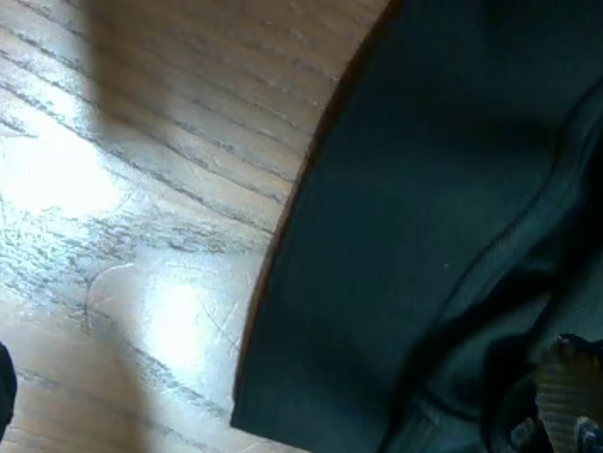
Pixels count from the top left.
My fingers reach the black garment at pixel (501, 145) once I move 6.3 centimetres to the right, 1.2 centimetres up and 6.9 centimetres forward.
